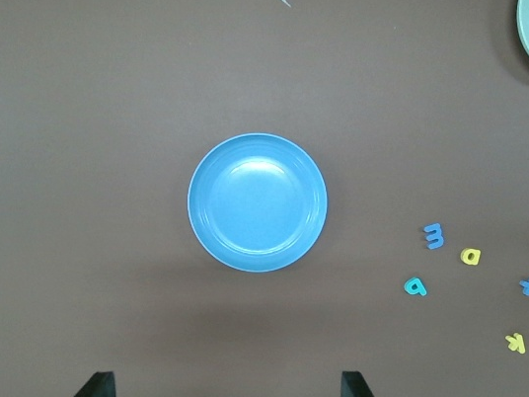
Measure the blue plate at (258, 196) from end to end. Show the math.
Real size ~ 19.7 cm
Edges: (257, 133), (257, 272)
Apparent size = 272 - 133 = 139 px
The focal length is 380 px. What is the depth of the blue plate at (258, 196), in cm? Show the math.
Distance from the camera = focal length * real size / apparent size = 380 * 19.7 / 139 = 53.9 cm
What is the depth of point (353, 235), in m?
0.58
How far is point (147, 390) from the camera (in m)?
0.61
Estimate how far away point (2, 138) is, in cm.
55.1
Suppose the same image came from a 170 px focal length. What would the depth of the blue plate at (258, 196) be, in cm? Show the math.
Distance from the camera = focal length * real size / apparent size = 170 * 19.7 / 139 = 24.1 cm
